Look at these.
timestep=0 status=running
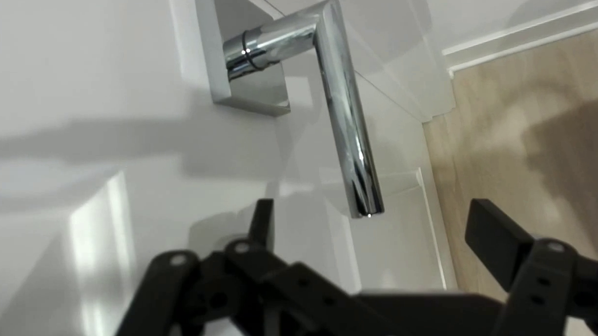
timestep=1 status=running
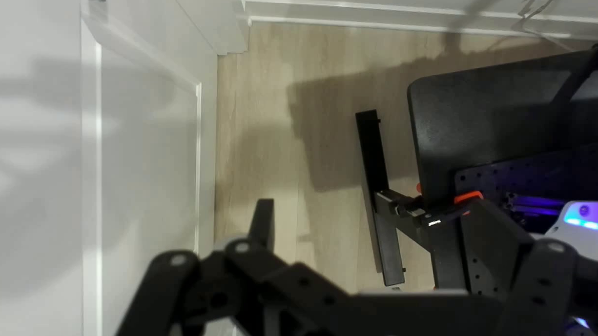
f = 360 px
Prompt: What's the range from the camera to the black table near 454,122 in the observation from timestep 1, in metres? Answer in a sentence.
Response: The black table near 454,122 in the observation from timestep 1 sits 0.521 m from the camera.

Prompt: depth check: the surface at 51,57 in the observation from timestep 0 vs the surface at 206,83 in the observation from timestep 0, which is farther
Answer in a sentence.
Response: Seen from the camera, of the surface at 51,57 in the observation from timestep 0 and the surface at 206,83 in the observation from timestep 0 the further one is the surface at 206,83 in the observation from timestep 0.

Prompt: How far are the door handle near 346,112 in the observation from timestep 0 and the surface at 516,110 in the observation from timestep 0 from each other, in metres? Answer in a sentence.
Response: Measured in 3D, the distance from the door handle near 346,112 in the observation from timestep 0 to the surface at 516,110 in the observation from timestep 0 is 0.942 m.

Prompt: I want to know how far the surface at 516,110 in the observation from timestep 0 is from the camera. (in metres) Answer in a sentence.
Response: The camera sees the surface at 516,110 in the observation from timestep 0 at a depth of 0.944 m.

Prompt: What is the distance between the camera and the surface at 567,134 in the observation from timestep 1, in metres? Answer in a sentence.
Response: Relative to the camera, the surface at 567,134 in the observation from timestep 1 sits at a depth of 0.540 m.

